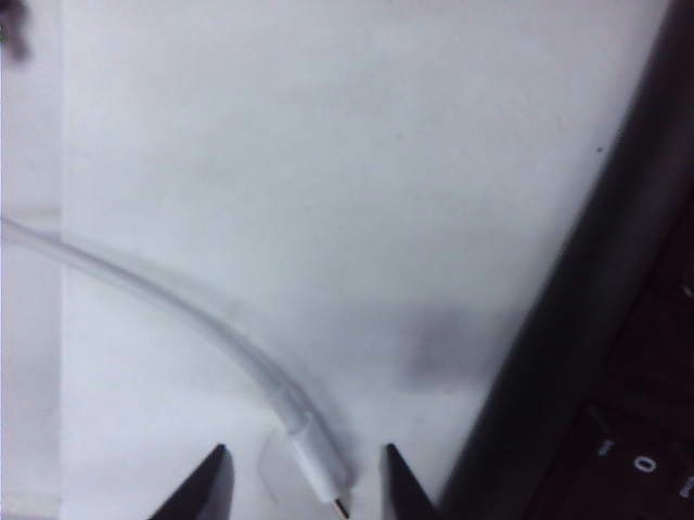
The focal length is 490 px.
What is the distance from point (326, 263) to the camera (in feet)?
0.368

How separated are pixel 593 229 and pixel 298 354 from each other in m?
0.071

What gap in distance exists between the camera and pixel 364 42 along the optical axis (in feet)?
0.348

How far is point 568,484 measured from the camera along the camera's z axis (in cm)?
10.3

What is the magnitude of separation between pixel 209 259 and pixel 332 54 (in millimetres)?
52

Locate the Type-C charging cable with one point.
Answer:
(217, 335)

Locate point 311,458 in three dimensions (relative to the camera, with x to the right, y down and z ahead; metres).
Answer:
(-0.010, 0.048, 0.119)

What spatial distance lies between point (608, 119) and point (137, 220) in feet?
0.351

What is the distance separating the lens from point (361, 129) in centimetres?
10.8

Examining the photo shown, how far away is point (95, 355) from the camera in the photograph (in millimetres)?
112

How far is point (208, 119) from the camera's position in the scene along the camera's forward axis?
0.106 metres

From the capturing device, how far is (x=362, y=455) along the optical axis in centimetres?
12.0

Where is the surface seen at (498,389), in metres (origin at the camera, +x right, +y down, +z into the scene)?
(0.034, 0.031, 0.116)

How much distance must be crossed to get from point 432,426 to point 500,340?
0.027 metres

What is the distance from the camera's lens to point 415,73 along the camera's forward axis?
0.108 metres
